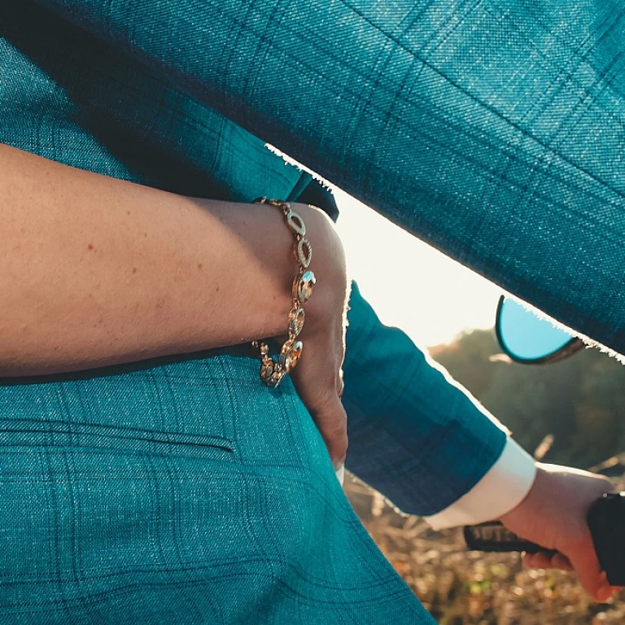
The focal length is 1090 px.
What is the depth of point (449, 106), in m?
0.411
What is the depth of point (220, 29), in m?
0.418
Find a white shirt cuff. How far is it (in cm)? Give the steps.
Position in the image: (491, 491)
Endpoints: (434, 529), (533, 459)
Size in pixels = √((533 − 434)² + (529 − 459)²) = 121 px
Physical size ≈ 9.1 cm
Distance = focal length × physical size ÷ size in pixels = 1090 × 9.1 ÷ 121 = 82.0 cm
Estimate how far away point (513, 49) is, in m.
0.408
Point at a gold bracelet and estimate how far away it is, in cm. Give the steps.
Position in the image: (299, 300)
Endpoints: (274, 386), (299, 216)
Size in pixels = √((299 − 274)² + (386 − 216)²) = 172 px
Physical size ≈ 8.3 cm
Distance = focal length × physical size ÷ size in pixels = 1090 × 8.3 ÷ 172 = 52.6 cm
